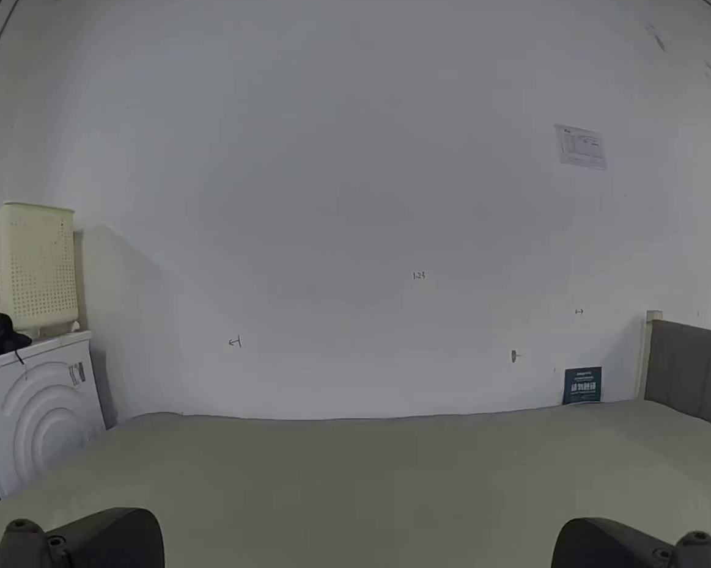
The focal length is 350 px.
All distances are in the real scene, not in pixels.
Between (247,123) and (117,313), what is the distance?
0.884 meters

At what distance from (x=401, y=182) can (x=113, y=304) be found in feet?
3.899

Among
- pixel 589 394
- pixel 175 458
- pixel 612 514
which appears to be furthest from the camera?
pixel 589 394

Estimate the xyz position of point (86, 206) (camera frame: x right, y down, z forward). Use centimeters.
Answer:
(-113.9, -39.3, 119.7)

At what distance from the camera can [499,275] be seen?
1121 millimetres

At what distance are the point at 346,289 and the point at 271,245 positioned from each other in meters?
0.295

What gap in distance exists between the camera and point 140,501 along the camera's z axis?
55.5 cm

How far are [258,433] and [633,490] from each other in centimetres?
102.6

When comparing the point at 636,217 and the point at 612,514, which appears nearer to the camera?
the point at 612,514

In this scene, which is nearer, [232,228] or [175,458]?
[175,458]

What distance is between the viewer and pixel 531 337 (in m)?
1.113

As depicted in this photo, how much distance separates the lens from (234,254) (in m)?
1.161

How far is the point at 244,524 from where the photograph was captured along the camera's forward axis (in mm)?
509

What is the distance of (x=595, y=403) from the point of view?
102.7cm

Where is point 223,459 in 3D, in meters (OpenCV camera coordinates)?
(-0.352, 0.446, 0.781)

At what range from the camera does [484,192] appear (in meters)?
1.126

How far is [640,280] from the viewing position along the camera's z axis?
109.2 centimetres

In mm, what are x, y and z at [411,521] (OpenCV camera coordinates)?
(103, 423, 517)

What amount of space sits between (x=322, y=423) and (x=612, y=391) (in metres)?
1.143

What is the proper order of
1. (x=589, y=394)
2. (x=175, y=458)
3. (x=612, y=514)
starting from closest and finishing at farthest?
(x=612, y=514)
(x=175, y=458)
(x=589, y=394)

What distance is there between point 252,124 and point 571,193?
116.8 cm

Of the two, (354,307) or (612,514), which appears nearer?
(612,514)

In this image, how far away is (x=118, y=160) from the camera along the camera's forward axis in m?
1.187
